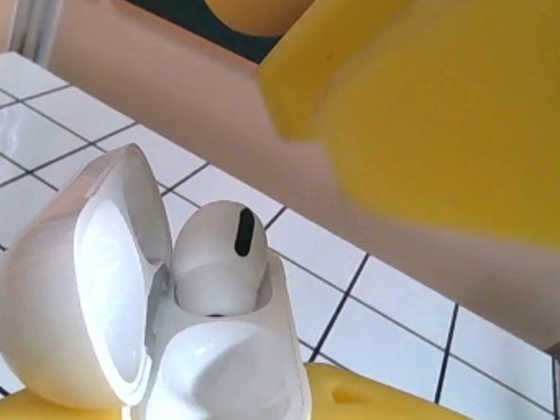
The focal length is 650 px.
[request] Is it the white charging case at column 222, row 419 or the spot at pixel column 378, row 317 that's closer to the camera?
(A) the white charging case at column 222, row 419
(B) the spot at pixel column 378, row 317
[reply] (A)
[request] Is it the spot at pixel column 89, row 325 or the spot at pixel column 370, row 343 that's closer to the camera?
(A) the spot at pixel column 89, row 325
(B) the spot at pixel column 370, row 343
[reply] (A)
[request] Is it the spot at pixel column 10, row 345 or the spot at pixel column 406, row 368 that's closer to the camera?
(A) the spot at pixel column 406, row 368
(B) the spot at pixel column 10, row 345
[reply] (B)
